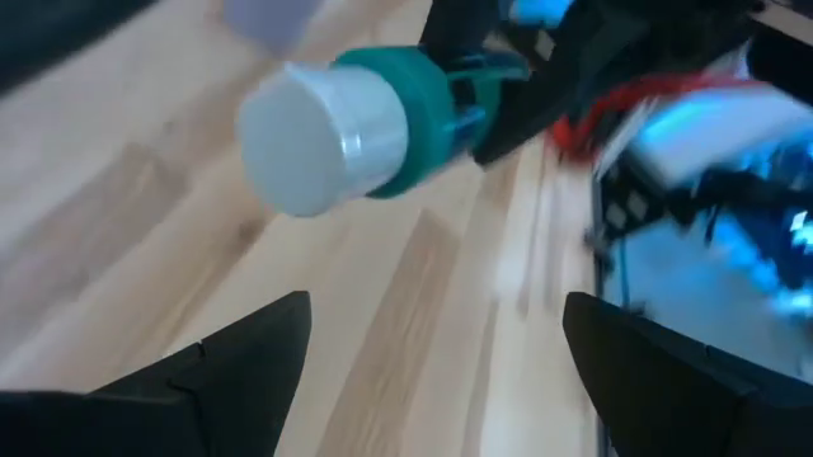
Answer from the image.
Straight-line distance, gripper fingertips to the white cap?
approx. 5.5 centimetres
